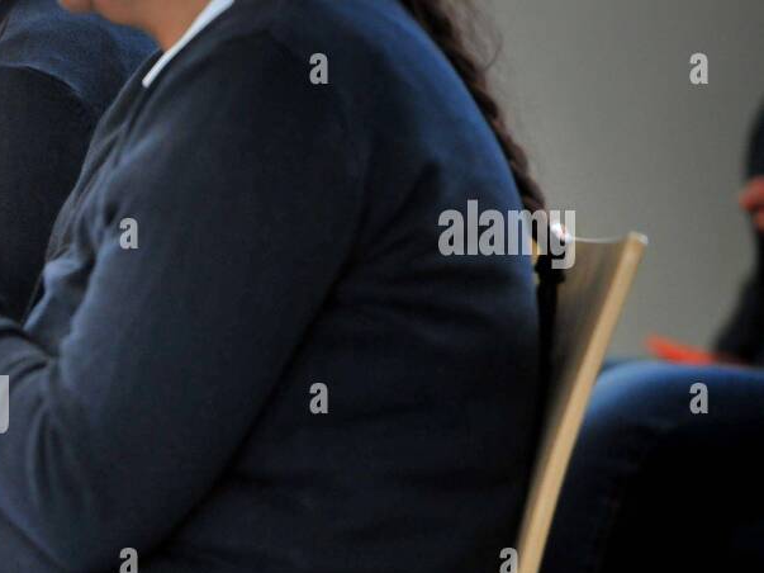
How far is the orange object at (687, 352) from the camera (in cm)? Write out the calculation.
Endpoints: (646, 342), (716, 363)
Physical size ≈ 6.0 cm
Apparent size = √((716 − 646)² + (363 − 342)²) = 73 px
Focal length ≈ 8090 px
Depth = focal length × physical size ÷ apparent size = 8090 × 6.0 ÷ 73 = 664.9 cm
